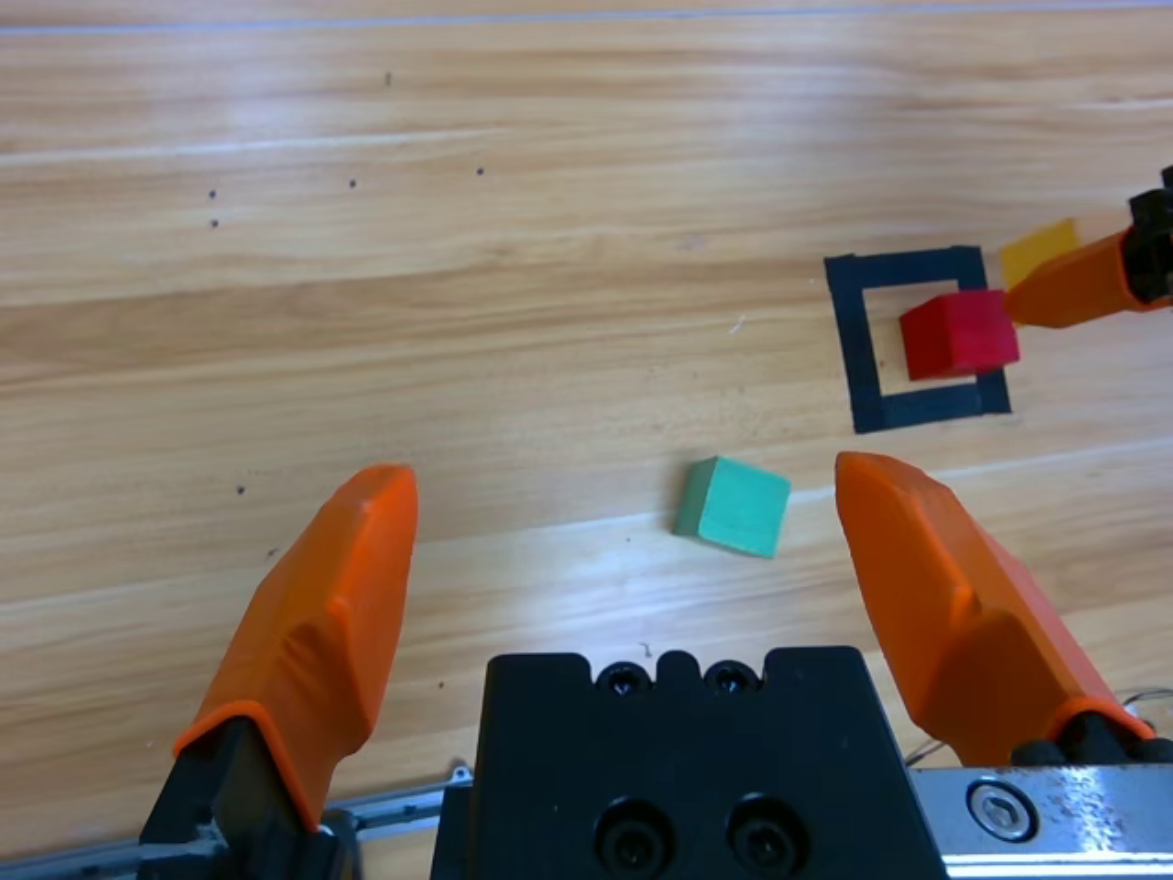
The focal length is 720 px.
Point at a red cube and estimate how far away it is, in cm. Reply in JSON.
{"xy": [959, 334], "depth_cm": 37.4}
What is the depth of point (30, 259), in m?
0.35
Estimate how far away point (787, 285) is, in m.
0.41
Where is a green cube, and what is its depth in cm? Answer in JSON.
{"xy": [735, 503], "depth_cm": 34.5}
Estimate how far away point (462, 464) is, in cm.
36.8
